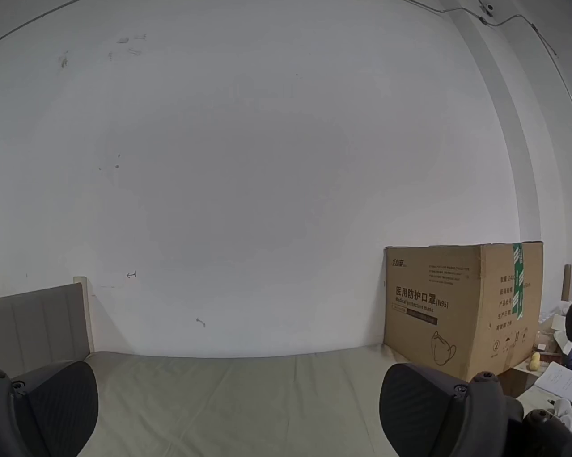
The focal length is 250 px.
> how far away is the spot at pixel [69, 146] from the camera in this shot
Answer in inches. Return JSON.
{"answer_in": 39.6}
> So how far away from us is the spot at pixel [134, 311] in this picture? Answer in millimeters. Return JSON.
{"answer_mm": 1014}
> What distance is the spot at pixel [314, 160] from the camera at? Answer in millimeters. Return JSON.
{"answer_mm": 1240}
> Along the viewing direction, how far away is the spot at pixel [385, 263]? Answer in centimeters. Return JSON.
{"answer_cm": 126.8}
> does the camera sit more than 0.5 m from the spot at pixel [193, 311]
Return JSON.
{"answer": true}
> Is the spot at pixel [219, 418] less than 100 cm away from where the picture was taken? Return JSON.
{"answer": true}
